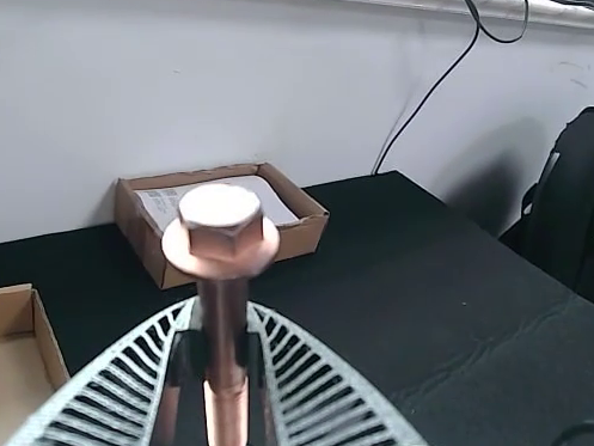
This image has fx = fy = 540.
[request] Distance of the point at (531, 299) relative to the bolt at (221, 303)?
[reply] 0.598 m.
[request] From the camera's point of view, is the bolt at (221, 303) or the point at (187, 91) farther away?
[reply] The point at (187, 91).
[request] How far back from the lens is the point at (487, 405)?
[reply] 0.471 m.
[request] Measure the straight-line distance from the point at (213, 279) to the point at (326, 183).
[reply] 0.649 m.
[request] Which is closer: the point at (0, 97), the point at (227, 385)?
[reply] The point at (227, 385).
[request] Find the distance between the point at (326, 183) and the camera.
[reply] 0.746 m.
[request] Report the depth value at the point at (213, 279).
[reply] 0.103 m.
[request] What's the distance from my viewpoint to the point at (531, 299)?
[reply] 0.631 m.
